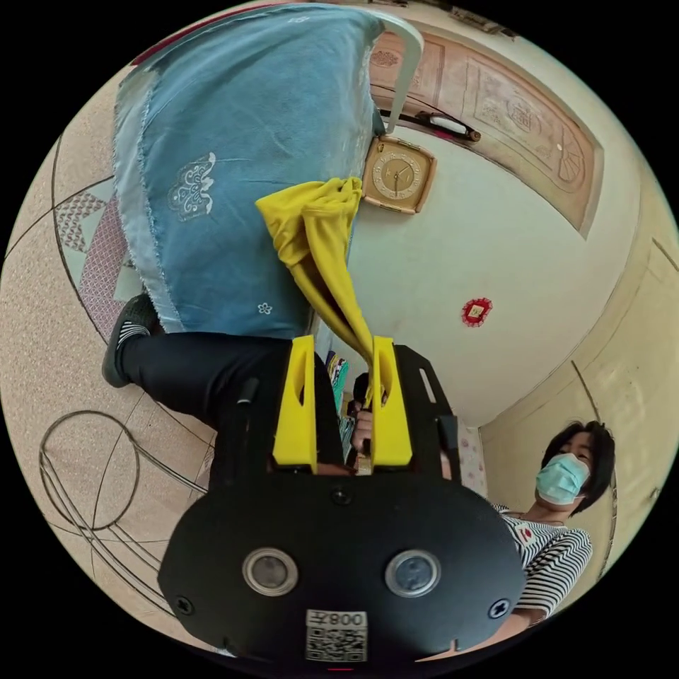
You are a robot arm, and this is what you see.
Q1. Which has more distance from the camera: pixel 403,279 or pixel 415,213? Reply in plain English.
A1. Pixel 403,279, by depth.

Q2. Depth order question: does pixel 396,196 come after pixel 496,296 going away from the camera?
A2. Nope.

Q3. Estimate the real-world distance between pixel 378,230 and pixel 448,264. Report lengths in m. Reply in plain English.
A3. Somewhere around 0.61 m.

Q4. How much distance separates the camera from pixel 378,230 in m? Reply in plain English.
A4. That's 1.28 m.

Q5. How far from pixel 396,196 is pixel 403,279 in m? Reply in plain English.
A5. Roughly 0.65 m.

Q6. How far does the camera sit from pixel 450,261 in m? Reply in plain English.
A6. Estimated at 1.33 m.

